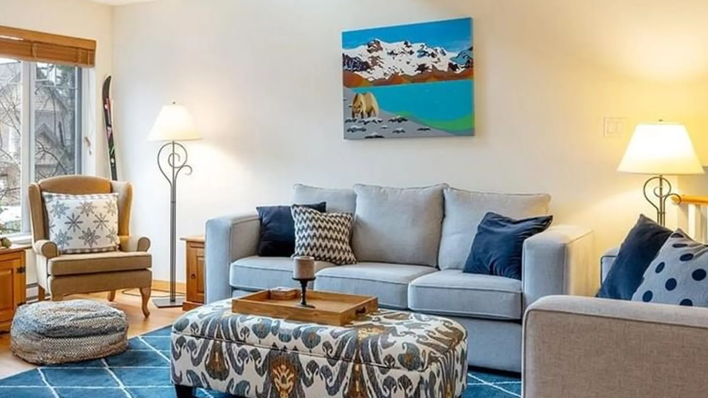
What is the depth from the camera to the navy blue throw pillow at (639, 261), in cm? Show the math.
Edges: (657, 223), (608, 298)
Real size parallel to the image plane ≈ 34.4 cm
Apparent size = sqrt((657 - 608)^2 + (298 - 223)^2) = 90 px
Focal length ≈ 770 px
Depth = focal length * real size / apparent size = 770 * 34.4 / 90 = 294.3 cm
